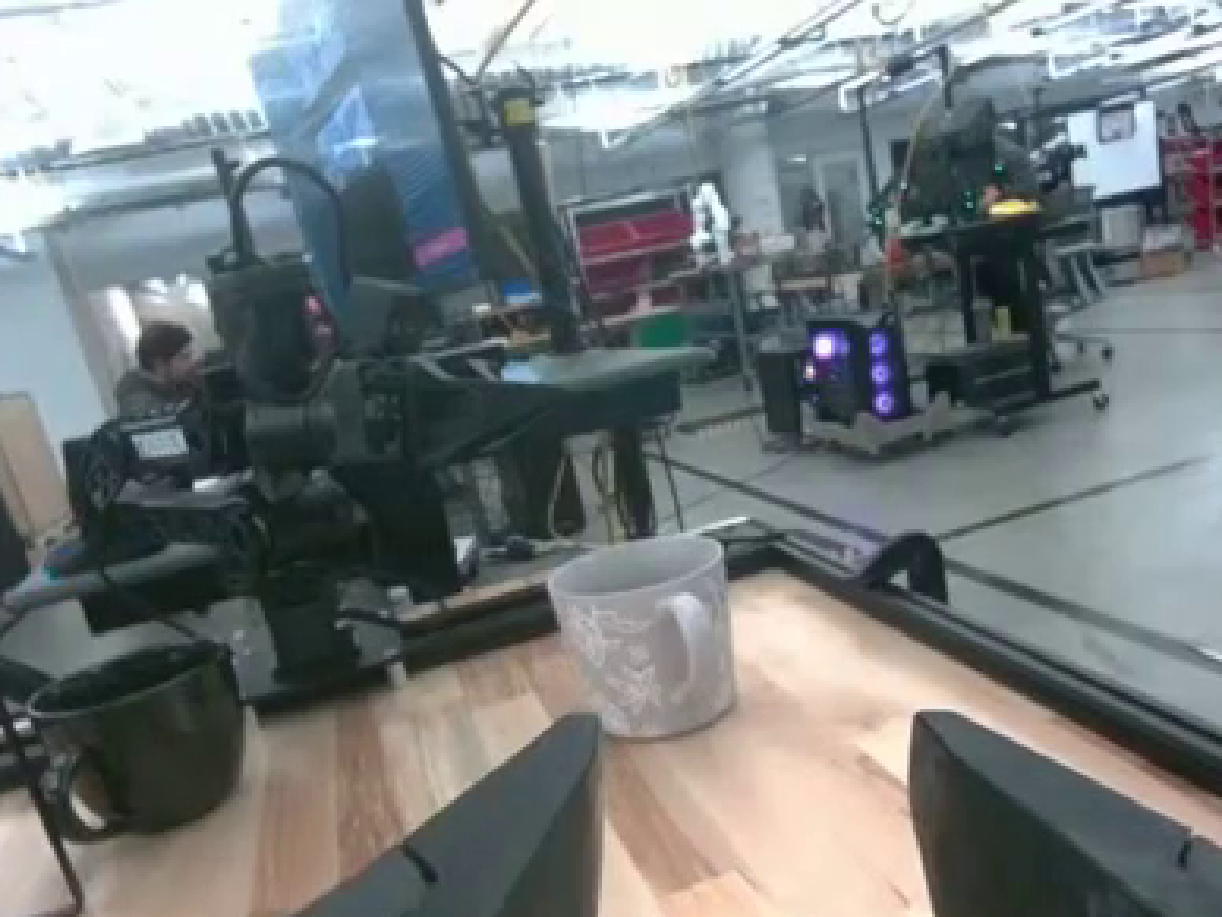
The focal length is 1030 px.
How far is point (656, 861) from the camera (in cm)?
46.1
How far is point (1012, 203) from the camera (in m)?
4.44
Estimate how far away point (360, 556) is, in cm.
76.2
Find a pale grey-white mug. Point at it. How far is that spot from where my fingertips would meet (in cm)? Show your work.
Where the fingertips would meet: pixel (757, 746), depth ~ 10.9 cm
Pale grey-white mug: pixel (637, 597), depth ~ 54.2 cm
Forward = object depth - fingertip depth = 54.2 - 10.9 = 43.3 cm
Right of the fingertips ~ -2.1 cm
Down from the fingertips ~ -0.5 cm
Straight-line distance = sqrt(forward**2 + right**2 + down**2) = sqrt(43.3**2 + (-2.1)**2 + (-0.5)**2) = 43.4 cm
